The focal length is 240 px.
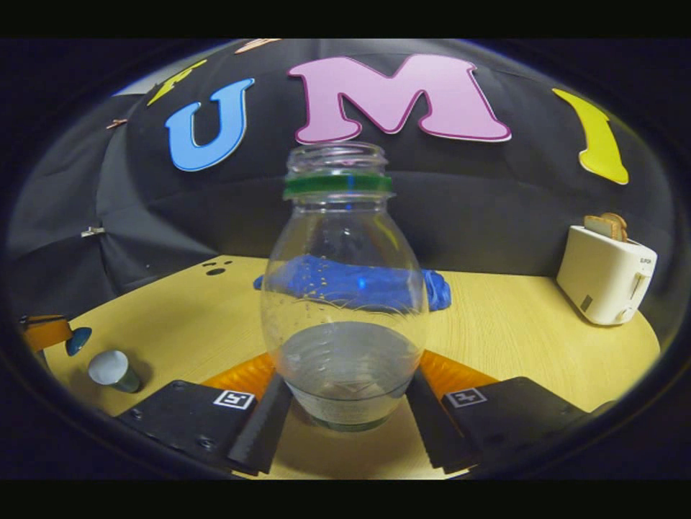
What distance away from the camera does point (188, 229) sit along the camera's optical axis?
630 mm

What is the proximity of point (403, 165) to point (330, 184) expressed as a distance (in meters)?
0.324

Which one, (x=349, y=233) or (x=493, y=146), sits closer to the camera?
(x=349, y=233)

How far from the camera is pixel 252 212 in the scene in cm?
51.1

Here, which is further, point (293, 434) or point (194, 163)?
point (194, 163)

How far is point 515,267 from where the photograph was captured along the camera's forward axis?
1.270 ft

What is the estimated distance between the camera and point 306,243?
8.0 centimetres

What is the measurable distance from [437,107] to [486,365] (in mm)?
400

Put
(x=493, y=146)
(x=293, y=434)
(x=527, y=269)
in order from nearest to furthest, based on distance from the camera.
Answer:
(x=293, y=434), (x=493, y=146), (x=527, y=269)

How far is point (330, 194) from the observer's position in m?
0.078

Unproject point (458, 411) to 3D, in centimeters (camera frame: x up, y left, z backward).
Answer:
(-6.7, -4.4, -6.4)

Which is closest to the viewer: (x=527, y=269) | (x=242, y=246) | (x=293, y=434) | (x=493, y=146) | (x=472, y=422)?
(x=472, y=422)

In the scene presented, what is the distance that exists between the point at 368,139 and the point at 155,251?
3.051 ft

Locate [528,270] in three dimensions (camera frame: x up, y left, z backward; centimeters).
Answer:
(-2.3, -38.7, -37.5)

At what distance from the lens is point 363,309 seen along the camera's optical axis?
0.079m

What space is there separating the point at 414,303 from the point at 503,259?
42.0 cm

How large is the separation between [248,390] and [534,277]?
52.6cm

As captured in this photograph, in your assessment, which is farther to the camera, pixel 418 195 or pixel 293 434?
pixel 418 195

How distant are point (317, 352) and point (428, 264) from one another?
1.384 ft

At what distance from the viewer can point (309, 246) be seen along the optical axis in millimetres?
80

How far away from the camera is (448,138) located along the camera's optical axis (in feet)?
0.957

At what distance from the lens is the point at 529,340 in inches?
7.86

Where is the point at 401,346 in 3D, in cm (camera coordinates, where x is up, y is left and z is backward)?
(-4.0, -2.3, -8.7)
